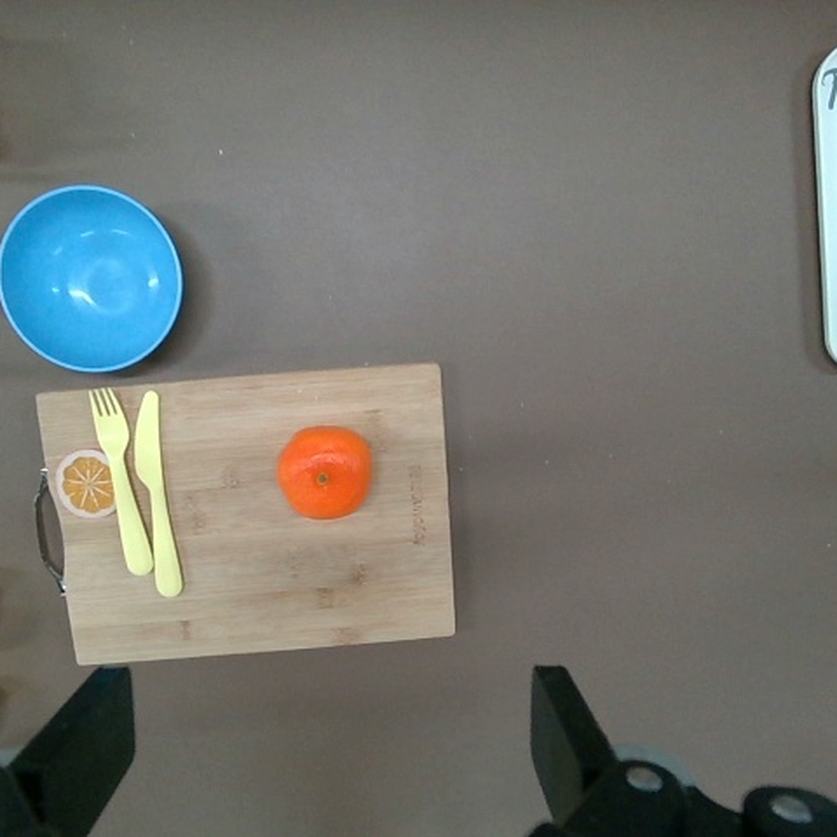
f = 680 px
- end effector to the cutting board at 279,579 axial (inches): 15.9
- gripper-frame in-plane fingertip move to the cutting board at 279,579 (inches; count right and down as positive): [-2.9, 4.1]
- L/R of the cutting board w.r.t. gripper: left
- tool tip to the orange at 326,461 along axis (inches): 13.3
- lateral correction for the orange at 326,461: left
